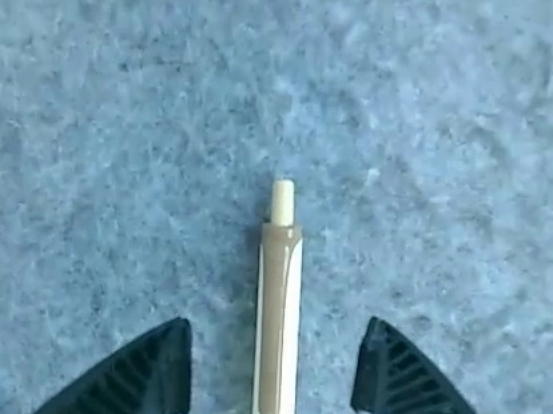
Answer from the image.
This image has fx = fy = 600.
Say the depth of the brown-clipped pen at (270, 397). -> The camera is separated from the brown-clipped pen at (270, 397) by 15.4 cm.
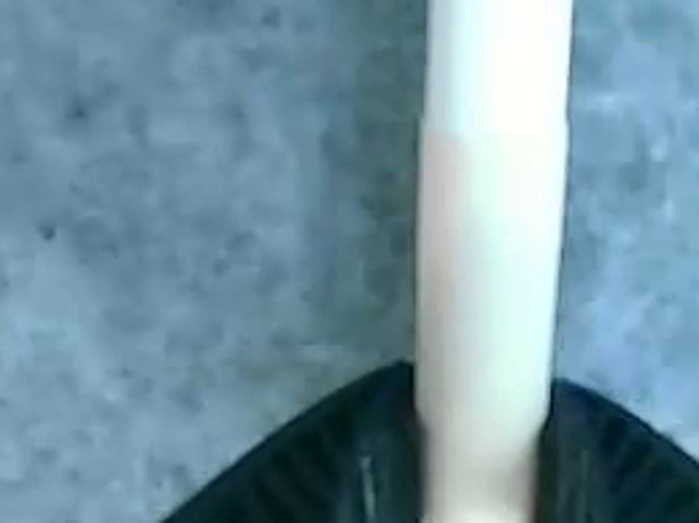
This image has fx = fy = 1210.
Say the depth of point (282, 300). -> The camera is separated from point (282, 300) by 12.5 cm.
